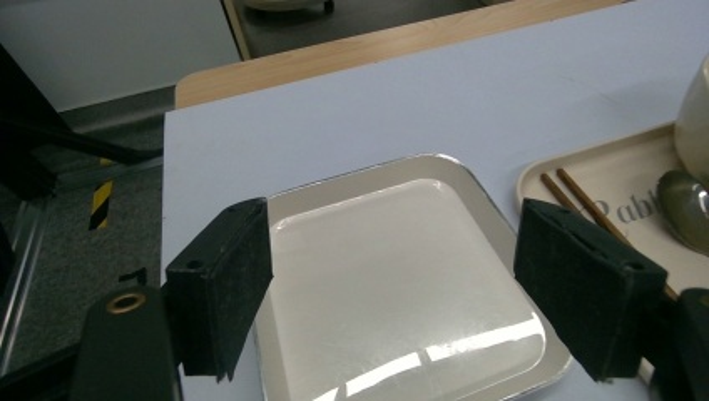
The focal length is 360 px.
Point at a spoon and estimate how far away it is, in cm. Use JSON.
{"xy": [683, 196], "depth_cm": 20.3}
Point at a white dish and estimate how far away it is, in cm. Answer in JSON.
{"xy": [400, 318], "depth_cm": 19.3}
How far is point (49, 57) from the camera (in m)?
1.095
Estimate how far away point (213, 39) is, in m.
1.192
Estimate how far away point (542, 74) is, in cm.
32.3
